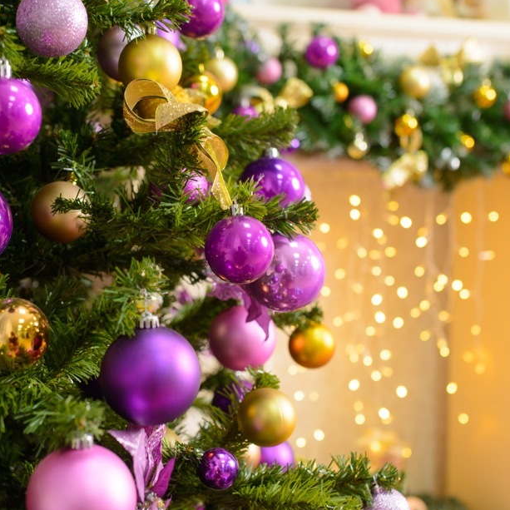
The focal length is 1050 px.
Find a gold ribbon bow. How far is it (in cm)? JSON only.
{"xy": [167, 120], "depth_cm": 79.6}
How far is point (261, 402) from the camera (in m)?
0.935
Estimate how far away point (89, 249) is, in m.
0.955
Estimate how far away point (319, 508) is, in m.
0.815
